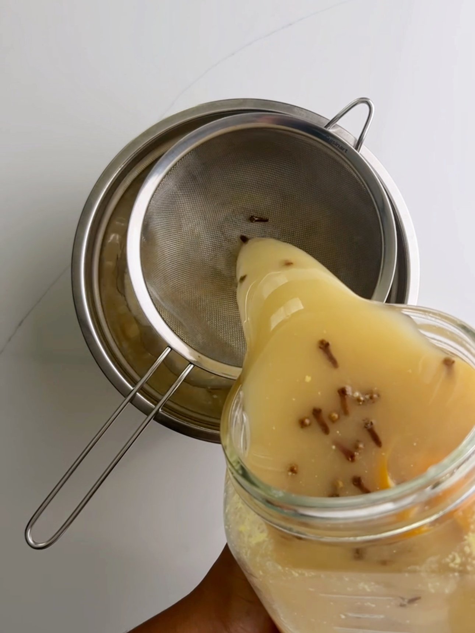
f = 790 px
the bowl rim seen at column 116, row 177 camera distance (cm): 54.3
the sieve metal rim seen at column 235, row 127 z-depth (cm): 52.7
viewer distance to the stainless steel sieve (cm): 57.3
